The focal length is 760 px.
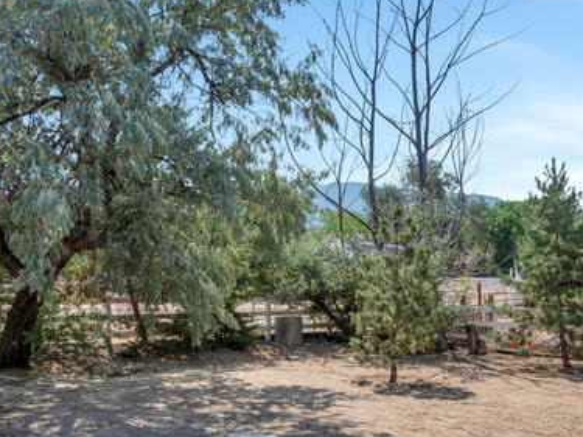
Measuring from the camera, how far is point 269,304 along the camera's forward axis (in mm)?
16332

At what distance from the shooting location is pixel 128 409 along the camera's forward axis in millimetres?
8835

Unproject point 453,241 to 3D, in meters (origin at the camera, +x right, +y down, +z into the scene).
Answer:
(3.41, 0.52, 15.76)

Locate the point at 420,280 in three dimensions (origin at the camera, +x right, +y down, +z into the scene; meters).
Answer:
(1.79, 0.87, 10.32)

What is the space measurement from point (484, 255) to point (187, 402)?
34.1 ft

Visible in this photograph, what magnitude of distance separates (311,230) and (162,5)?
6.88 meters

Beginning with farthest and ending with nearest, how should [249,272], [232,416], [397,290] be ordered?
1. [249,272]
2. [397,290]
3. [232,416]

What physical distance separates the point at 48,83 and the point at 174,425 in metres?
4.65

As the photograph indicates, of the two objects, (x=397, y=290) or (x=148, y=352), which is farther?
(x=148, y=352)

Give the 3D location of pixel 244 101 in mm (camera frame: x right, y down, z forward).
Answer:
(-622, -1611, 11284)

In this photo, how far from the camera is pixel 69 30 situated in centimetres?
931

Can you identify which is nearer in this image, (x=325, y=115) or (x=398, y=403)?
(x=398, y=403)

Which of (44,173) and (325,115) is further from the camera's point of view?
(325,115)

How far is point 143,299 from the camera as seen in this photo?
10465 mm

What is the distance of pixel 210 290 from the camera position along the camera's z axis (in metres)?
10.3

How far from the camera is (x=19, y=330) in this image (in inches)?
463

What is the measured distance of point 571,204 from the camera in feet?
40.0

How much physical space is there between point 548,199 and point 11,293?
879cm

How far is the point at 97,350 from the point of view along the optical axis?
12.9 meters

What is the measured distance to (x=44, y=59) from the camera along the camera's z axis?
31.6ft

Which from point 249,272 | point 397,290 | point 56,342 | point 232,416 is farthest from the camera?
point 249,272

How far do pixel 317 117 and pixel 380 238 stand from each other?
81.4 inches

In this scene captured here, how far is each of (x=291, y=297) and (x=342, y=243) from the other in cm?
162
